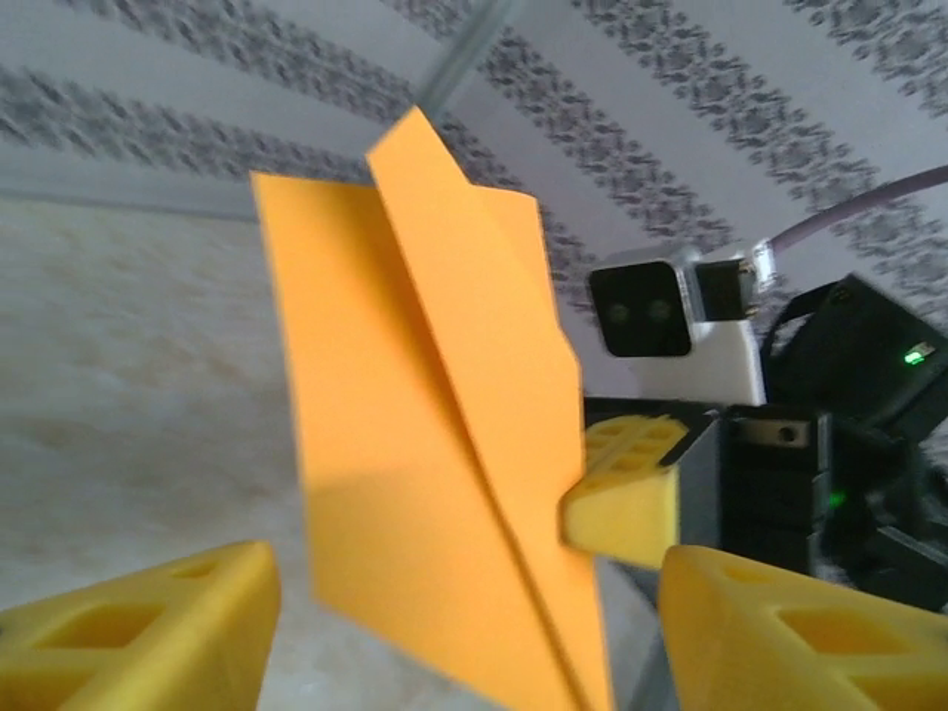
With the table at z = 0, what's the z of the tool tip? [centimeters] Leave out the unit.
30.9
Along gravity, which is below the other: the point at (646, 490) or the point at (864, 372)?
point at (646, 490)
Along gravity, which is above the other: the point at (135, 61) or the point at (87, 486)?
point at (135, 61)
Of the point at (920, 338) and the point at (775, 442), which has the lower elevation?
point at (775, 442)
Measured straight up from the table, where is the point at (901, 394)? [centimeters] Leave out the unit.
36.9
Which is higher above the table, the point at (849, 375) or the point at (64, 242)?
point at (849, 375)
